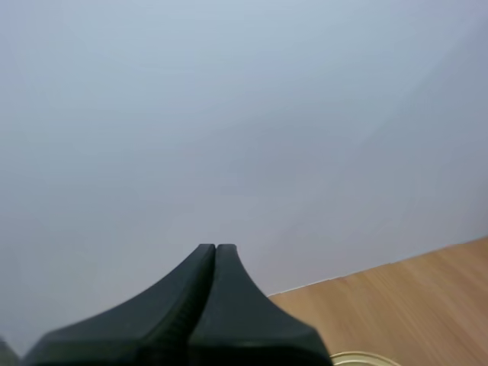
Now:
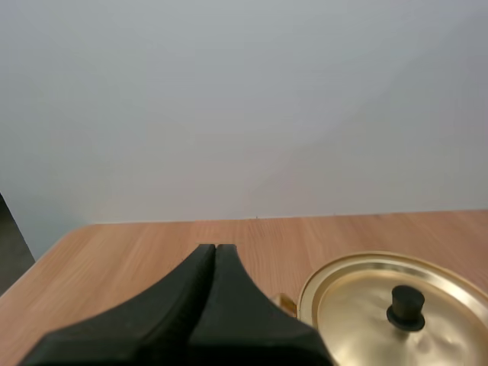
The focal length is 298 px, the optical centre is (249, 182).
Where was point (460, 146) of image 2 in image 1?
[386, 210]
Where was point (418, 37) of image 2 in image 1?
[333, 148]
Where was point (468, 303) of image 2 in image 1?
out of view
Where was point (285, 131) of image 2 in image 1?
[243, 237]
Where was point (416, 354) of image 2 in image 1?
out of view
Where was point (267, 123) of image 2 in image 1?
[226, 235]
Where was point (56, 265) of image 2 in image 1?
out of view
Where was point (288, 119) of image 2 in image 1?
[243, 228]
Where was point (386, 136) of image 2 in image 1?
[327, 219]
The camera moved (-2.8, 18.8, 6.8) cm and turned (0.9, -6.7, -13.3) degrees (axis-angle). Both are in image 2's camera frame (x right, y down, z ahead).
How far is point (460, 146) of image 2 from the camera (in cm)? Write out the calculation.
Same point in image 1: (386, 210)
Lens distortion: small
Without the rotation = (386, 210) rotated by (-0.9, 6.7, 13.3) degrees = (419, 254)
Parallax in y = 254 - 146 = 108 px
Pixels from centre = 254 - 182 = 72 px
Depth = (focal length * move down - pixels from centre * move ahead) / parallax = (298 * 18.8 - 72 * 6.8) / 108 = (5602.4 - 489.6) / 108 = 5112.8 / 108 = 47.3 cm
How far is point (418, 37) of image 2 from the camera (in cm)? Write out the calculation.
Same point in image 1: (333, 148)
Lens distortion: small
Without the rotation = (333, 148) rotated by (-0.9, 6.7, 13.3) degrees = (377, 177)
Parallax in y = 177 - 37 = 140 px
Pixels from centre = 177 - 182 = -5 px
Depth = (focal length * move down - pixels from centre * move ahead) / parallax = (298 * 18.8 - (-5) * 6.8) / 140 = (5602.4 - (-34)) / 140 = 5636.4 / 140 = 40.3 cm
